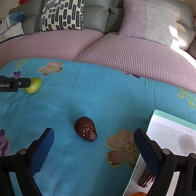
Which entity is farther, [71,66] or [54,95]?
[71,66]

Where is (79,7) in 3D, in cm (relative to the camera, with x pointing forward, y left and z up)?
(59.5, 12.7, 67.8)

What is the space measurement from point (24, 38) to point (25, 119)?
801 mm

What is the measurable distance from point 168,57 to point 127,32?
29.3 centimetres

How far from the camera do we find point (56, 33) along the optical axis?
1.982 feet

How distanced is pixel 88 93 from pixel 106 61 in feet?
0.590

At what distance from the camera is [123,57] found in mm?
376

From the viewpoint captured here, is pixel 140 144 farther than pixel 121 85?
No

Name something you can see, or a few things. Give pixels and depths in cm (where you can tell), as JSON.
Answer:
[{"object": "wrinkled dark brown date", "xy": [85, 128], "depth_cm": 16.8}, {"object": "tray", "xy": [185, 134]}]

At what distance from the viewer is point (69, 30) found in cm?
64.1

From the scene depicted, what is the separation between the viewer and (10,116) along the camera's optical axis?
0.634 feet

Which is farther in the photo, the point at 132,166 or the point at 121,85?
the point at 121,85

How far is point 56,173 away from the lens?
132mm

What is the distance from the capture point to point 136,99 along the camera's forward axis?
23.9 centimetres

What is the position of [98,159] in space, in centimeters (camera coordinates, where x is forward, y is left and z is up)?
(15.5, -0.1, -9.8)

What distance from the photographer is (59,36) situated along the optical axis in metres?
0.546

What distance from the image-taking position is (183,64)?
36.4 centimetres

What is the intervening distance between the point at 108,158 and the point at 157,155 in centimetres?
11.0
